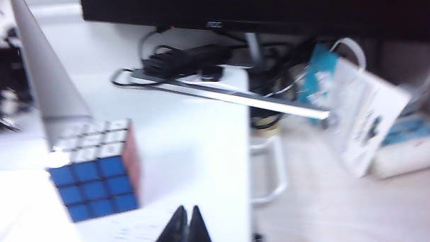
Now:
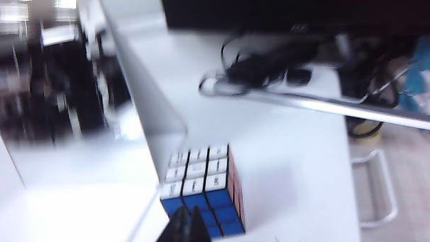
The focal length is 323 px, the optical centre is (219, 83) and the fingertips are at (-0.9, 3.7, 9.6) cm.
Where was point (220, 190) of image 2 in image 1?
[113, 157]
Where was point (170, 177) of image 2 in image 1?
[61, 148]
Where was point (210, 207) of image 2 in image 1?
[101, 177]
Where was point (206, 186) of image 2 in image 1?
[99, 153]
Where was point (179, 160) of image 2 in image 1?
[74, 133]
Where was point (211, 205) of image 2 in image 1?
[102, 174]
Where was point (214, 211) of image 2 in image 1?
[105, 182]
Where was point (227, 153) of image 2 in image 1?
[128, 127]
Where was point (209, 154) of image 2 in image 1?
[107, 127]
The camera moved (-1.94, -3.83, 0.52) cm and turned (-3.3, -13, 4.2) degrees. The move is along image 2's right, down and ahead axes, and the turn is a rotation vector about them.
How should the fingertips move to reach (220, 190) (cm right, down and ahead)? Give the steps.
Same point in image 1: (113, 157)
Lens distortion: small
With the camera's turn undone = (113, 157) rotated by (3.3, 13, -4.2) degrees = (195, 139)
Parallax in y = 139 - 190 = -51 px
Pixels from centre = 139 - 83 = 56 px
Depth = (focal length * move down - pixels from centre * move ahead) / parallax = (323 * (-3.83) - 56 * 0.52) / (-51) = (-1237.09 - 29.12) / (-51) = -1266.21 / (-51) = 24.8 cm
Right of the camera = (x - centre x) * depth / focal length = (220 - 219) * 24.8 / 323 = 0.1 cm
Down from the camera = (y - centre y) * depth / focal length = (190 - 83) * 24.8 / 323 = 8.2 cm
From the fingertips = (right, down, depth) - fingertips = (0.1, 8.2, 24.8) - (-0.9, 3.7, 9.6) = (1.0, 4.5, 15.2) cm
Between the fingers? no
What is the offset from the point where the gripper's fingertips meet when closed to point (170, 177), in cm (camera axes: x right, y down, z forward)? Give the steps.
Same point in image 1: (61, 148)
Lens distortion: small
With the camera's turn undone = (61, 148) rotated by (3.3, 13, -4.2) degrees = (149, 132)
Parallax in y = 132 - 177 = -45 px
Pixels from centre = 132 - 83 = 49 px
Depth = (focal length * move down - pixels from centre * move ahead) / parallax = (323 * (-3.83) - 49 * 0.52) / (-45) = (-1237.09 - 25.48) / (-45) = -1262.57 / (-45) = 28.1 cm
Right of the camera = (x - centre x) * depth / focal length = (170 - 219) * 28.1 / 323 = -4.3 cm
Down from the camera = (y - centre y) * depth / focal length = (177 - 83) * 28.1 / 323 = 8.2 cm
From the fingertips = (right, down, depth) - fingertips = (-4.3, 8.2, 28.1) - (-0.9, 3.7, 9.6) = (-3.4, 4.5, 18.5) cm
Between the fingers? no
